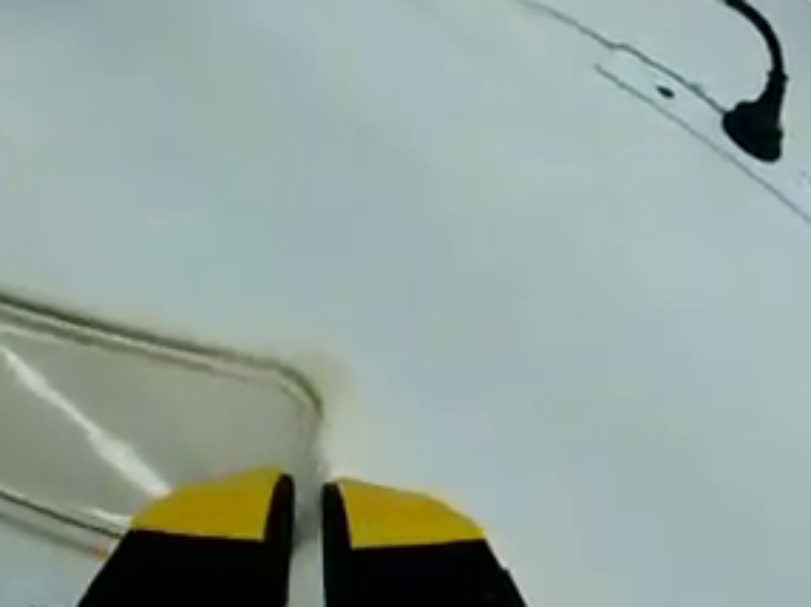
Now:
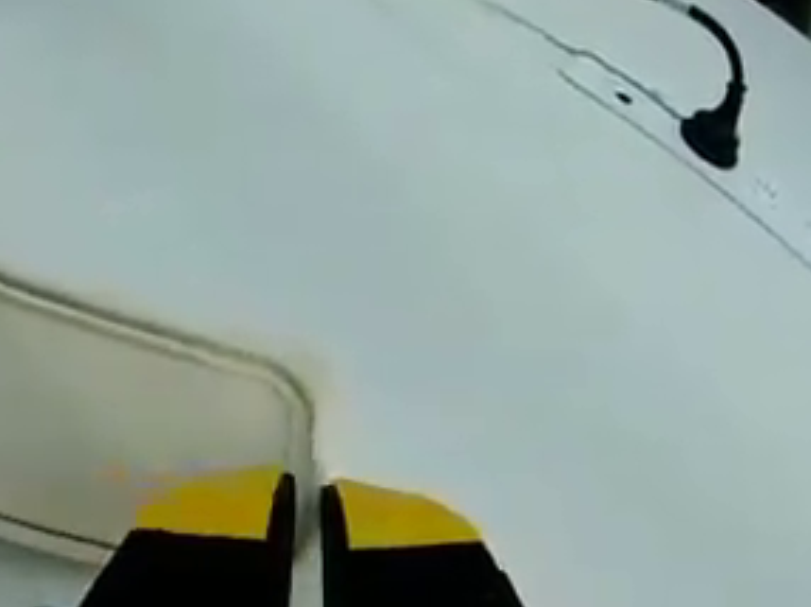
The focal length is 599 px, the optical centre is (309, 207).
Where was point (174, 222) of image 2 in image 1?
[202, 227]
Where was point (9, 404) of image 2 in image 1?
[35, 403]
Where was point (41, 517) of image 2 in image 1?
[61, 512]
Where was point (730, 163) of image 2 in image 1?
[773, 155]
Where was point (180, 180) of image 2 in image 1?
[209, 185]
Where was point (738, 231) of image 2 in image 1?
[782, 225]
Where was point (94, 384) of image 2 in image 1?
[118, 384]
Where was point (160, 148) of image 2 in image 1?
[190, 155]
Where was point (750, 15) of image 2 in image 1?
[795, 5]
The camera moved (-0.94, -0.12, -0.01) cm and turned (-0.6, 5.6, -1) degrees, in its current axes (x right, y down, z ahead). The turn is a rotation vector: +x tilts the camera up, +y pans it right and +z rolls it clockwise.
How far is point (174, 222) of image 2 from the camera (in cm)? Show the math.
Same point in image 1: (202, 227)
Lens distortion: small
Corrected for the turn = (202, 227) rotated by (0.6, -5.6, 1) degrees = (140, 219)
Parallax in x = 140 - 174 = -34 px
Pixels from centre = 140 - 309 = -169 px
Depth = (focal length * move right - pixels from centre * move ahead) / parallax = (599 * (-0.94) - (-169) * (-0.01)) / (-34) = (-563.06 - 1.69) / (-34) = -564.75 / (-34) = 16.6 cm
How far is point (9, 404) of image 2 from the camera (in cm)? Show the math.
Same point in image 1: (35, 403)
Lens distortion: too large to triangulate
Depth ~ 12.2 cm
